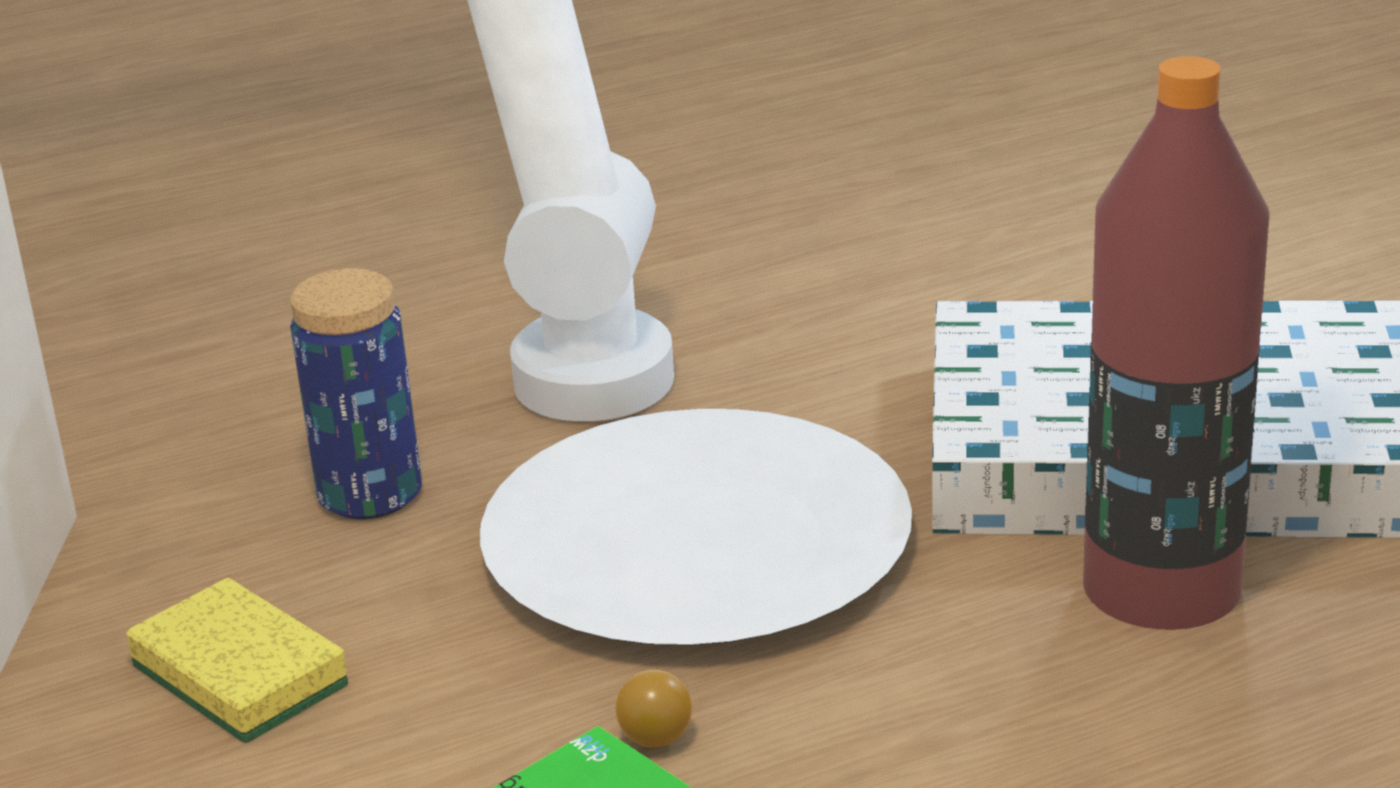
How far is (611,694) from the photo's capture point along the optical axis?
1.270 metres

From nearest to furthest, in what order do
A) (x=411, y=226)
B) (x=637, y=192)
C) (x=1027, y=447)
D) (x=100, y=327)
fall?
1. (x=1027, y=447)
2. (x=637, y=192)
3. (x=100, y=327)
4. (x=411, y=226)

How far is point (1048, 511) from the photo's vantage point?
137.4cm

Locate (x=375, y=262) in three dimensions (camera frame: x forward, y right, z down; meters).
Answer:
(1.744, -0.239, -0.097)

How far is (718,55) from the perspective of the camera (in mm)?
2065

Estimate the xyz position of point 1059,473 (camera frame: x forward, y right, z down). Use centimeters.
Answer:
(136.0, 20.7, 4.6)

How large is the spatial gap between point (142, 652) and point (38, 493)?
14.8 cm

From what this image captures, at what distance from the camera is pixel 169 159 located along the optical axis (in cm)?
193.0

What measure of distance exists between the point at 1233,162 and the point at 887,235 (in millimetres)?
566

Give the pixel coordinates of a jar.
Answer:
(355,393)

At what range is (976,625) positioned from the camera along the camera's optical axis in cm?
130.8

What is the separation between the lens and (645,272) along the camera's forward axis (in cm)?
170.6

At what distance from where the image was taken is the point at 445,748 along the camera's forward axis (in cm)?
123.7

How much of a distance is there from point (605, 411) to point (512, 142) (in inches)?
7.23

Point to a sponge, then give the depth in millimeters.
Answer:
(237,659), 1274 millimeters

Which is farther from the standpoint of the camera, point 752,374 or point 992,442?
point 752,374

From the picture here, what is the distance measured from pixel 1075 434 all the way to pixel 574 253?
0.329 m

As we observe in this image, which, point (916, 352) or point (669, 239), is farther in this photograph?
point (669, 239)

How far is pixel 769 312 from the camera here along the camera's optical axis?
164.3 cm
